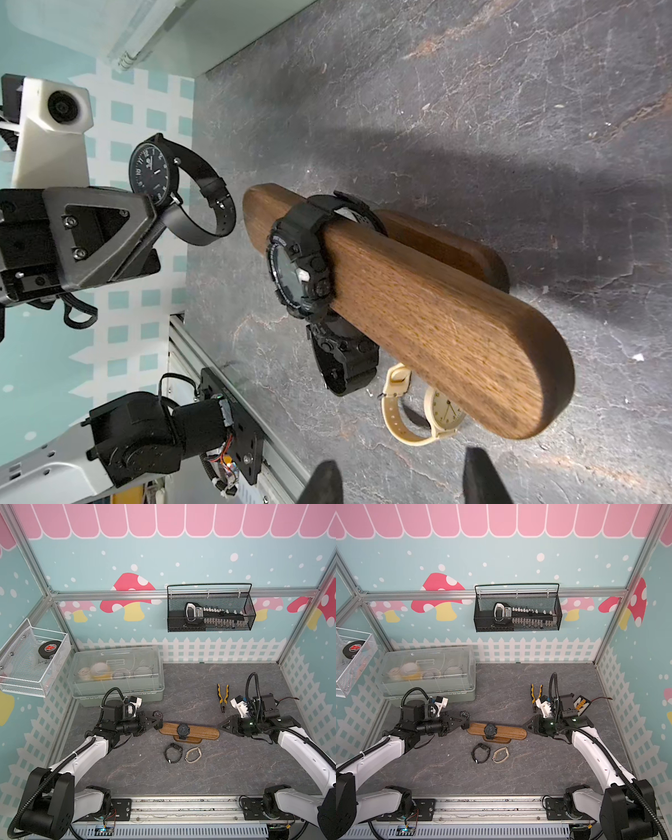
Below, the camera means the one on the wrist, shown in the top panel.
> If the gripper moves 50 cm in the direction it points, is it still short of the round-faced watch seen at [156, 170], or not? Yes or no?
no
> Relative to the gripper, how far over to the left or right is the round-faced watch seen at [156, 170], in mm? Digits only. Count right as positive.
-157
